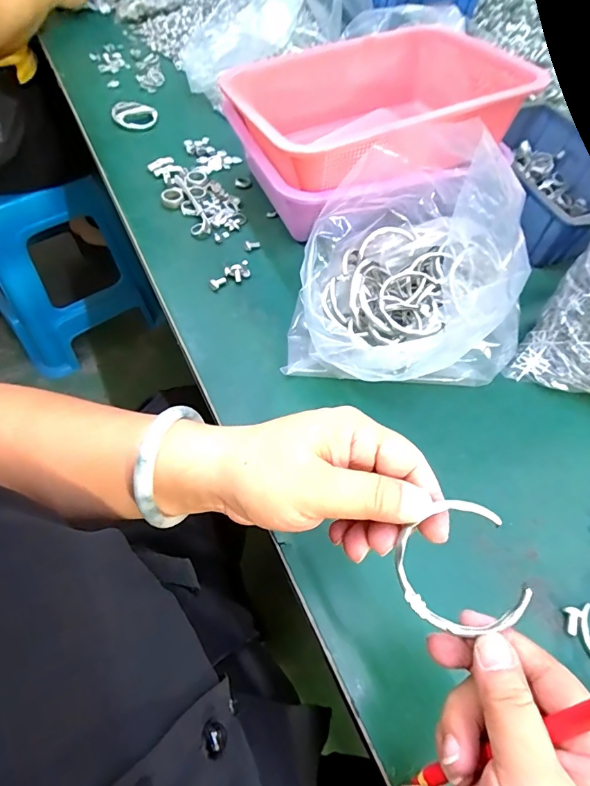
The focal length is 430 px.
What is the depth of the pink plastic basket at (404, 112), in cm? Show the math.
Endpoints: (276, 211), (548, 72)
Real size: about 35.5 cm
Size in pixels = sqrt((548 - 276)^2 + (211 - 72)^2) = 305 px
Depth = focal length * real size / size in pixels = 430 * 35.5 / 305 = 50.0 cm
